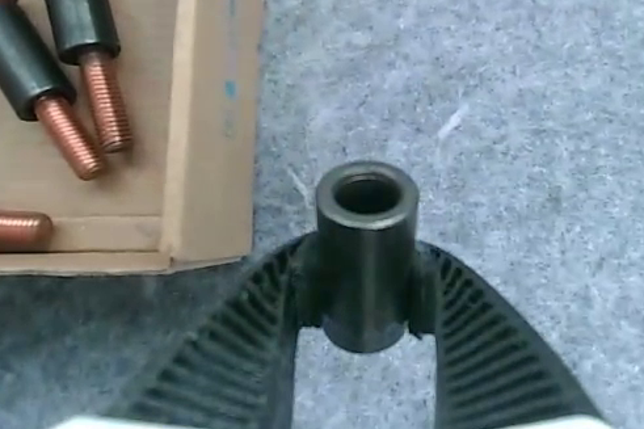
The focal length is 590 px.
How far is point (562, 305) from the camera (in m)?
0.18
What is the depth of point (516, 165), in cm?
18.4
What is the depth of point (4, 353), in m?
0.18
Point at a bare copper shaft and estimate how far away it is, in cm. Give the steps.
Position in the image: (58, 116)
Edges: (44, 97), (98, 176)
Size in pixels = √((98 − 44)² + (176 − 97)²) = 96 px
Real size ≈ 2.9 cm
Depth = focal length × real size / size in pixels = 590 × 2.9 / 96 = 17.8 cm
